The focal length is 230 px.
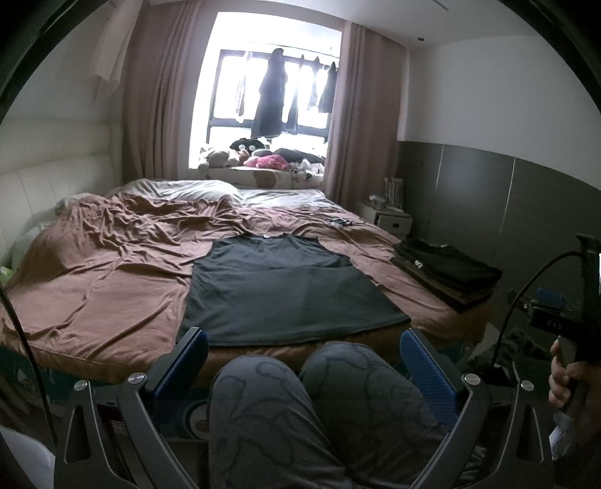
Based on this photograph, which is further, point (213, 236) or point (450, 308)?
point (213, 236)

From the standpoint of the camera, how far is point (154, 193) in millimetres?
1145

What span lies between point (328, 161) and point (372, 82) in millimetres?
889

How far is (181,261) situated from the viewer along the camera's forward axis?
62.8 centimetres

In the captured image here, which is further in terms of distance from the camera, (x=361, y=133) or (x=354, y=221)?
(x=361, y=133)

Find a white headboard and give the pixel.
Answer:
(49, 169)

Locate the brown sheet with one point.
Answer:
[94,286]

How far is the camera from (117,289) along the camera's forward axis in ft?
1.451

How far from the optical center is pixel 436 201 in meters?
1.610

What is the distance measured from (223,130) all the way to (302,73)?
1.061 m

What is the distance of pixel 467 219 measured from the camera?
134.9 cm

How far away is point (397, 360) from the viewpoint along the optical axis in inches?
18.72

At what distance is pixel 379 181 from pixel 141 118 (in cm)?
207.3

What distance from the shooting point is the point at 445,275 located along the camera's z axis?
22.95 inches

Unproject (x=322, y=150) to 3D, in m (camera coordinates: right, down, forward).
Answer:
(0.212, -1.197, 2.331)

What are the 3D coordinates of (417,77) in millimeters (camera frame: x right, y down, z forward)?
(1085, -1720, 1458)

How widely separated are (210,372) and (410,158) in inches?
86.02

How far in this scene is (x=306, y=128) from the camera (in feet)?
7.763

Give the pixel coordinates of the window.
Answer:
[228, 84]

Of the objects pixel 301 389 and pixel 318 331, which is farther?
pixel 318 331

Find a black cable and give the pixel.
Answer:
(526, 286)
